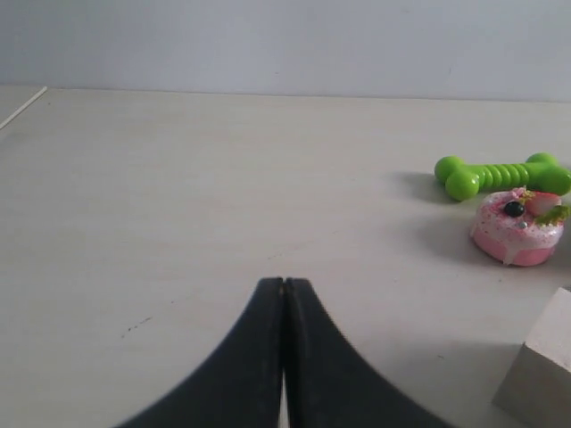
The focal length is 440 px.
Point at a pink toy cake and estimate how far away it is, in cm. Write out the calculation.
Position in the image: (518, 226)
Opposite edges: (510, 264), (525, 188)
Apparent span = sqrt((525 - 510)**2 + (264 - 188)**2) = 77 px
Actual span ~ 6.6 cm
Depth = focal length * actual span / apparent span = 440 * 6.6 / 77 = 37.7 cm
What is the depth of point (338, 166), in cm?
50.6
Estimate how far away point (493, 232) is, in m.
0.37
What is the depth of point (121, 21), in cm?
61.8
